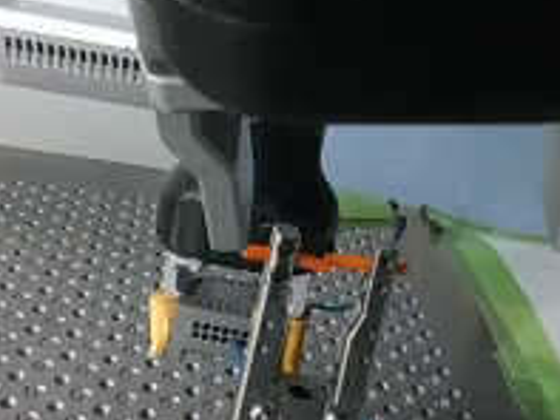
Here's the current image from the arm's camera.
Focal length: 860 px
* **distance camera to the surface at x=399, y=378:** 47.0 centimetres.
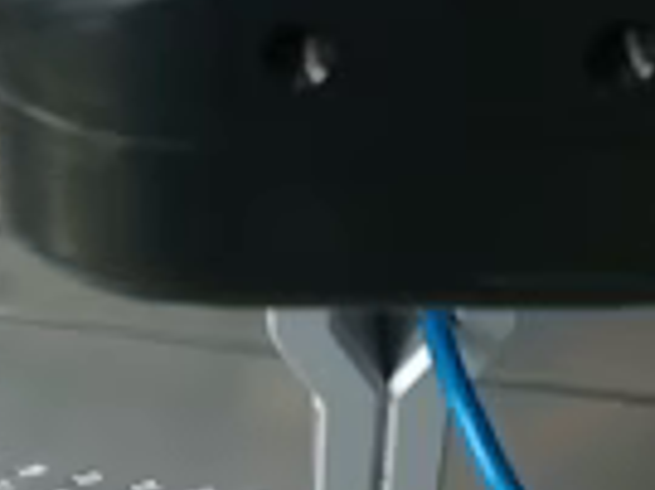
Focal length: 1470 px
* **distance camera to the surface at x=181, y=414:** 52.9 centimetres.
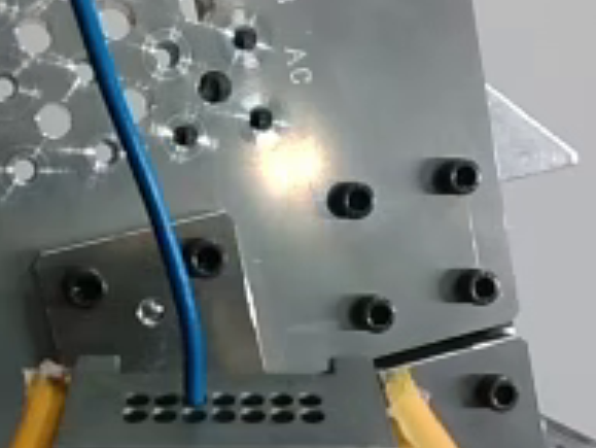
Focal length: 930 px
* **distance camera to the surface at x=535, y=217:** 30.2 centimetres.
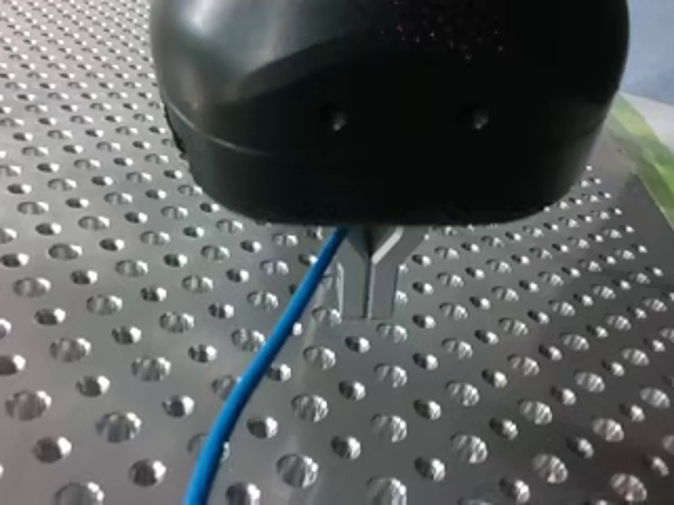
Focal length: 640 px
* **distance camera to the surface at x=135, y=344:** 16.1 centimetres.
